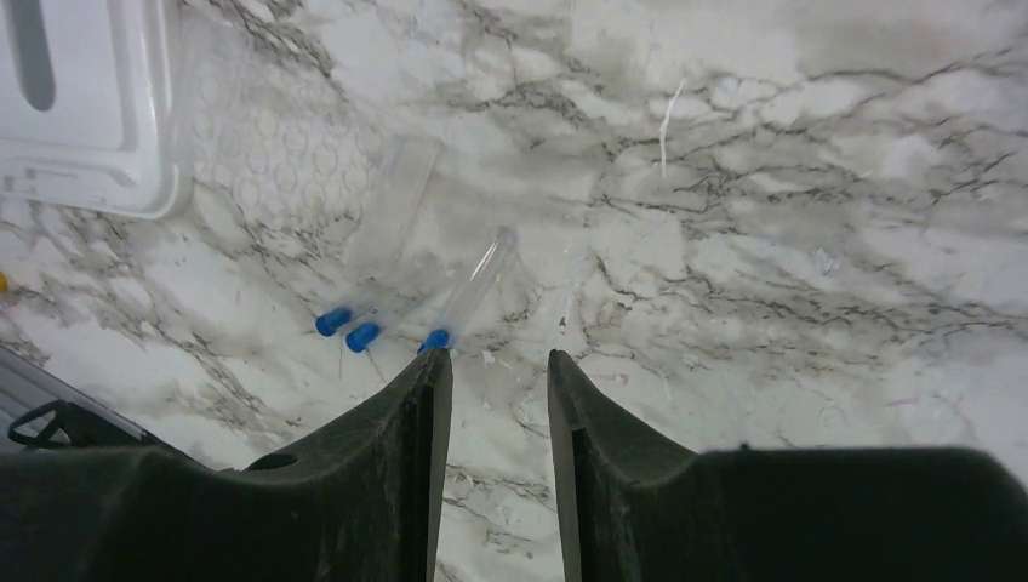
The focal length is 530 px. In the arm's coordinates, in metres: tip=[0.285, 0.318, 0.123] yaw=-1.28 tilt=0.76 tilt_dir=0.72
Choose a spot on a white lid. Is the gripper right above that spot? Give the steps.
White lid: pixel (95, 152)
Going straight down, the gripper lands at: (591, 292)
Error right in the picture ~ -0.315 m
Error up in the picture ~ 0.075 m
Picture right, in the arm's axes = (cos(yaw), sin(yaw)) = (cos(-1.28), sin(-1.28)) = (0.287, -0.958)
Picture up, in the arm's axes = (-sin(yaw), cos(yaw)) = (0.958, 0.287)
Move = error right * picture right + error up * picture up = -0.315 * (0.287, -0.958) + 0.075 * (0.958, 0.287) = (-0.019, 0.323) m
New position = tip + move = (0.285, 0.318) + (-0.019, 0.323) = (0.266, 0.641) m
Length of the move = sqrt((-0.019)**2 + 0.323**2) = 0.324 m
Lined up (within 0.02 m)? 0.324 >= 0.02, so no
